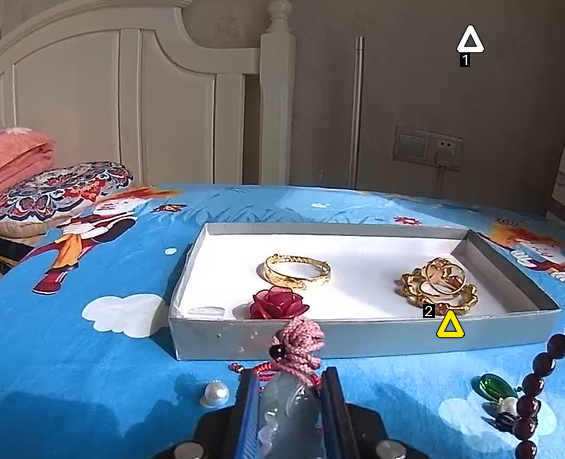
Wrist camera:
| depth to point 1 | 77.1 cm |
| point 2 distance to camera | 22.4 cm |
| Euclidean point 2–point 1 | 85.3 cm |
